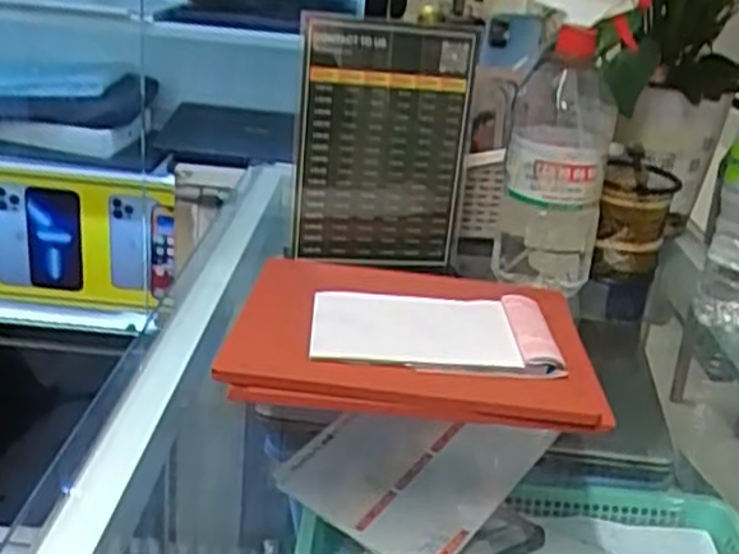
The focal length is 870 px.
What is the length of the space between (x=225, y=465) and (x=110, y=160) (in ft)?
1.778

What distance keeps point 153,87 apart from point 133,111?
223 mm

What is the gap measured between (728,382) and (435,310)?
189.0cm

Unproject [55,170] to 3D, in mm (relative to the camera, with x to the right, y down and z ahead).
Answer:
(-499, -170, 1406)

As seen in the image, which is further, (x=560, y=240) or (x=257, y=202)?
(x=257, y=202)

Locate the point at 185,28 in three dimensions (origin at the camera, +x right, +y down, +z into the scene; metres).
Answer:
(-0.228, -0.308, 1.088)

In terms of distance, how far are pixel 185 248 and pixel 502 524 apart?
23.63 inches

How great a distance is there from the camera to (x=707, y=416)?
7.829ft

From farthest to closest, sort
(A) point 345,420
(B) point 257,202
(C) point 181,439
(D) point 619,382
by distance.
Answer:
1. (C) point 181,439
2. (B) point 257,202
3. (D) point 619,382
4. (A) point 345,420

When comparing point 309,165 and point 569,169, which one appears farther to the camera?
point 309,165

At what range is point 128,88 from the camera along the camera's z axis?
143.7 centimetres

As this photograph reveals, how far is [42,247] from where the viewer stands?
4.881 feet

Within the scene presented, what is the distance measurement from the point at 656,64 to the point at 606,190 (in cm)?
13.1

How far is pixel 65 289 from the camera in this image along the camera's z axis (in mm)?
1538

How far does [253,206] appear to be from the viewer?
1034 millimetres

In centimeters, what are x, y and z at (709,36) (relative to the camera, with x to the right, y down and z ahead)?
(30.9, -21.9, 77.7)

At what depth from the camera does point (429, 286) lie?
69.6 cm

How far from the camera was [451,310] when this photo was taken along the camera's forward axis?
0.659 m

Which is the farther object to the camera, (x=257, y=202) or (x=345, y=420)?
(x=257, y=202)

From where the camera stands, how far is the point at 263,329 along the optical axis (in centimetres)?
68.8

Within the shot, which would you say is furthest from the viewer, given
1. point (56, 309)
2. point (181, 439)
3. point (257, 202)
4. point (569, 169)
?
point (56, 309)

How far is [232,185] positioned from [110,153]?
1.707 feet

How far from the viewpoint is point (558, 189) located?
670 mm
